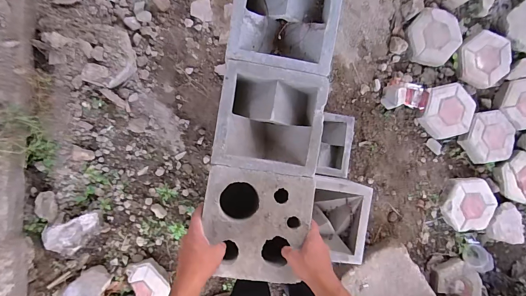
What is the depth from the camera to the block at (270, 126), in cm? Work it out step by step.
Edges: (278, 67), (261, 170)
True size across the view ≈ 20.7 cm
Size in pixels = sqrt((278 - 261)^2 + (170 - 67)^2) = 104 px
Focal length ≈ 310 px
Depth = focal length * true size / size in pixels = 310 * 20.7 / 104 = 61.7 cm
